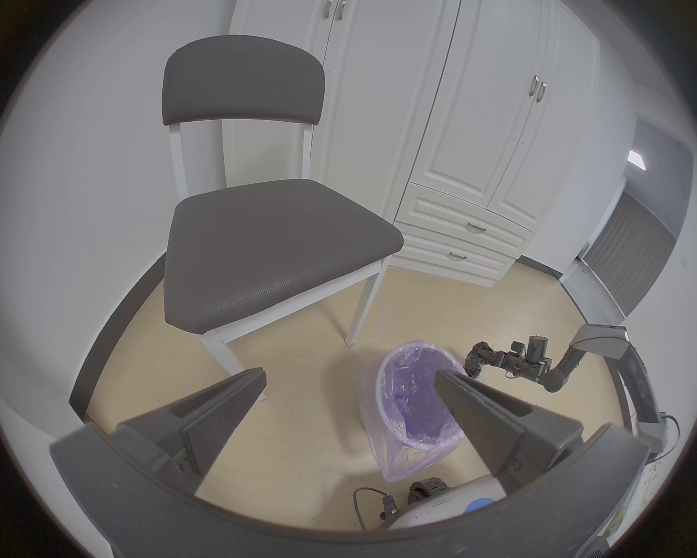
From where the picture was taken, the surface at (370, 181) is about 70.4 centimeters away.
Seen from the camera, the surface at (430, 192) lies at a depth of 70.2 centimeters.
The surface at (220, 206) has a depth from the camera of 30.2 centimeters.
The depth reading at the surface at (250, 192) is 36.0 centimeters.
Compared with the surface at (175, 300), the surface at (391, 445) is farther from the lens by 10.4 centimeters.
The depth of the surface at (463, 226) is 78.5 centimeters.
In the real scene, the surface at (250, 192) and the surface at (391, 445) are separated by 57.5 centimeters, point to point.
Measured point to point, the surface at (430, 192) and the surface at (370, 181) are 25.8 centimeters apart.
